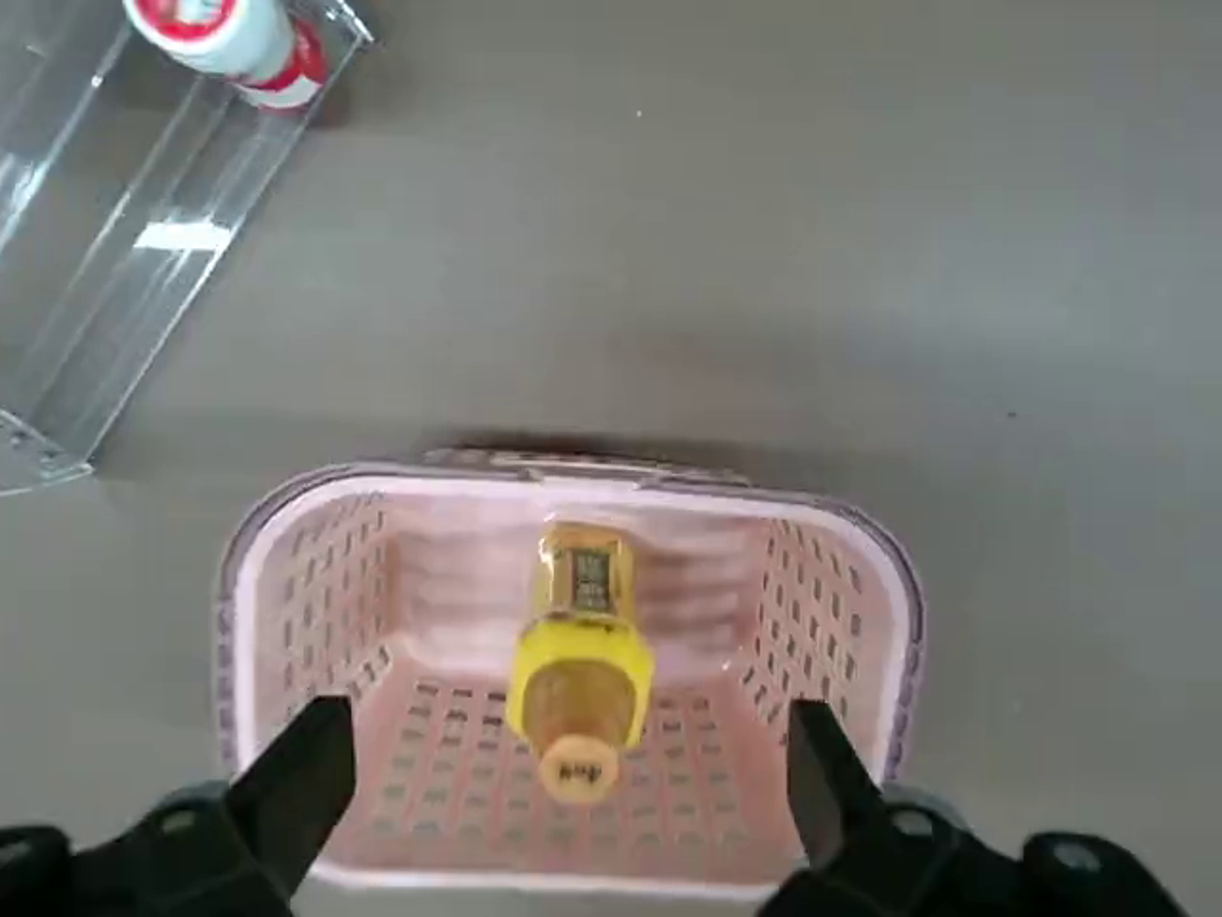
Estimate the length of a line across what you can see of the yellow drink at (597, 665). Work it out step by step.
True size ≈ 6.1 cm
Opposite edges: (513, 652), (653, 675)
Apparent size = √((653 - 513)² + (675 - 652)²) = 142 px
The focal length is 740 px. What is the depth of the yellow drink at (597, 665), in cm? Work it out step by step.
Depth = focal length × true size / apparent size = 740 × 6.1 / 142 = 31.8 cm
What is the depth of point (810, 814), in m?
0.12
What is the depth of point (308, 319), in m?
0.45
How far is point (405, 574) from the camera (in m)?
0.47
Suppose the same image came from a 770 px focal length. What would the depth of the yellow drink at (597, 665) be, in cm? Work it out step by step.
Depth = focal length × true size / apparent size = 770 × 6.1 / 142 = 33.1 cm
